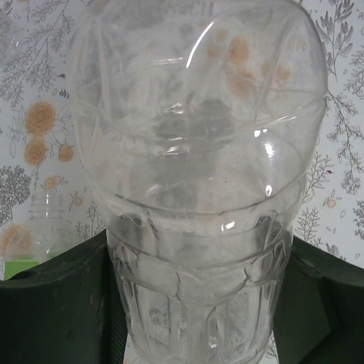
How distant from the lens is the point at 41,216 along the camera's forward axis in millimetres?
340

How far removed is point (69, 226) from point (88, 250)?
252 millimetres

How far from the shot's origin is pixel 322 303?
6.6 centimetres

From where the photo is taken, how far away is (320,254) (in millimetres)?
89

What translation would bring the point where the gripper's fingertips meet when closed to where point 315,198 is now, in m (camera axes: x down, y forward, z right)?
(-0.003, 0.133, 0.121)

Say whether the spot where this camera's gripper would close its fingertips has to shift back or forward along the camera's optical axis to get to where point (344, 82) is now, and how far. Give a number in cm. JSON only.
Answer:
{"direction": "forward", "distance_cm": 14.2}

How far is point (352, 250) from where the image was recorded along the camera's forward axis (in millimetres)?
269

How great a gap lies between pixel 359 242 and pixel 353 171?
0.067m

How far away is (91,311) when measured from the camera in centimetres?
8.8

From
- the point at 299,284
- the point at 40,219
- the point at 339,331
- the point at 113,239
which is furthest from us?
the point at 40,219

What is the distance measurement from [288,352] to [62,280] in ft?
0.251

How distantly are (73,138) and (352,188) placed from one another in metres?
0.302

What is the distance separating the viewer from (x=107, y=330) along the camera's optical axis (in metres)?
0.102

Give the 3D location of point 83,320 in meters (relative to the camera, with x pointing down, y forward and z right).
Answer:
(0.038, 0.083, -0.027)

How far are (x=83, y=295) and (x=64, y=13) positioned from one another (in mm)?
393

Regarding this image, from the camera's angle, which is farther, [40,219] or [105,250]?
[40,219]

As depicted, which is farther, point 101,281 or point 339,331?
point 101,281

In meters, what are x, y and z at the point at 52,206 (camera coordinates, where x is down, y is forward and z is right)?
(0.028, 0.339, -0.146)

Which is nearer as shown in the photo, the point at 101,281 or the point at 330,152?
the point at 101,281

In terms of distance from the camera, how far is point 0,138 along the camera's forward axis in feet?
1.200

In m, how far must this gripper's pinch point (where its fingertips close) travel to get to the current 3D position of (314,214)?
0.178

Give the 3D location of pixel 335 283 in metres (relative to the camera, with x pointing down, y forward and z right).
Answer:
(0.022, 0.061, 0.033)

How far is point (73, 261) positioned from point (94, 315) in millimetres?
18

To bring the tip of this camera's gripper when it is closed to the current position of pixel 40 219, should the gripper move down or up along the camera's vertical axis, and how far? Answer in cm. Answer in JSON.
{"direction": "down", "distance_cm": 2.3}

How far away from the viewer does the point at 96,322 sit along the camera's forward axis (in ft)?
0.302

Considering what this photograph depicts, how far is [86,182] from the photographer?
1.095 feet

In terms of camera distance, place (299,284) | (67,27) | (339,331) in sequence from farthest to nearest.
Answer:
(67,27)
(299,284)
(339,331)
